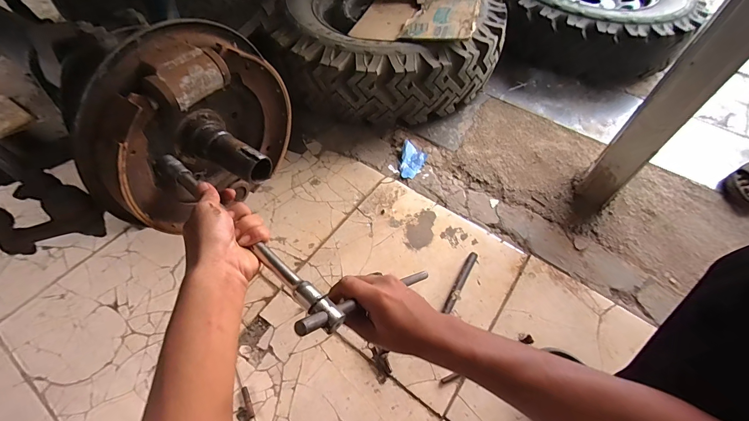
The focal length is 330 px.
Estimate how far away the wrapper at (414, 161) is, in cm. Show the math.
Edges: (410, 140), (404, 179)
Actual size ≈ 11.1 cm
Size in pixels = √((410 - 404)² + (179 - 140)²) = 39 px
Distance from the camera = focal length × actual size / size in pixels = 330 × 11.1 / 39 = 93.9 cm
